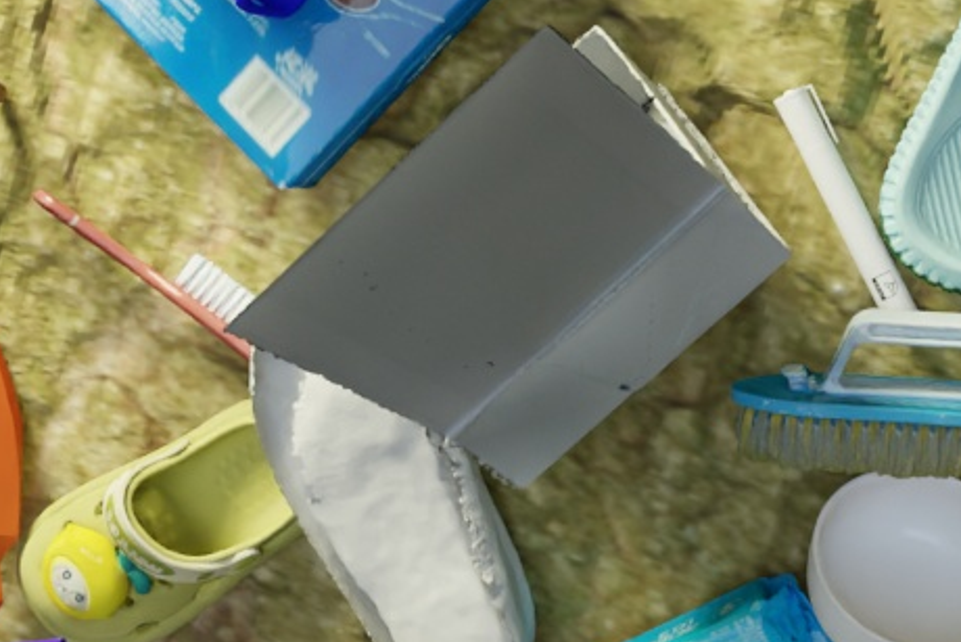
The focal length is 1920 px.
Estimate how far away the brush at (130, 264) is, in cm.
99.1
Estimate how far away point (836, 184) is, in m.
0.930
